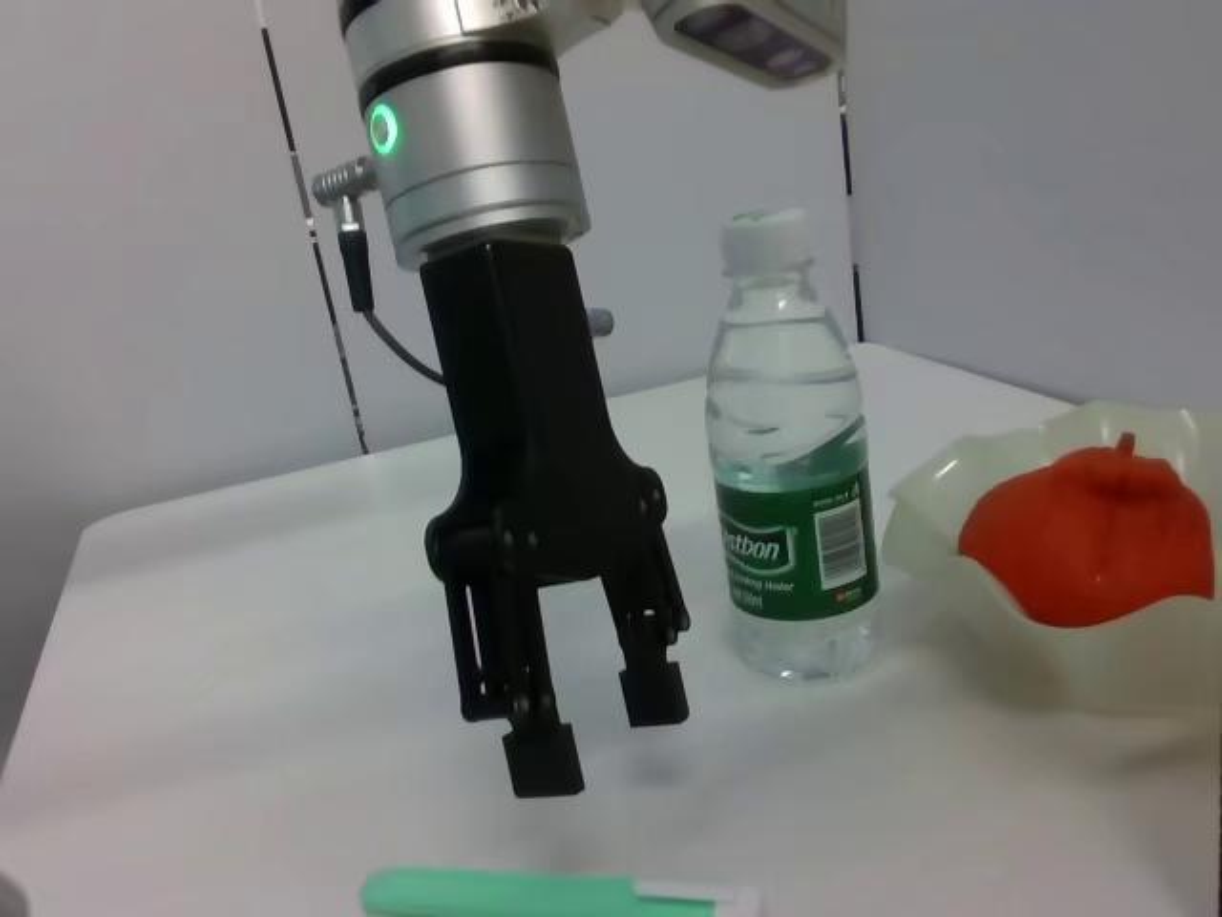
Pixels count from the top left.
### Does the bottle surpass 4.4 cm in width? Format: JSON
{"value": true}

### how big is the bottle lengthwise
(in centimetres) Format: JSON
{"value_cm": 18.0}

### What is the depth value of the bottle? (in centimetres) Format: JSON
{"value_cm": 41.4}

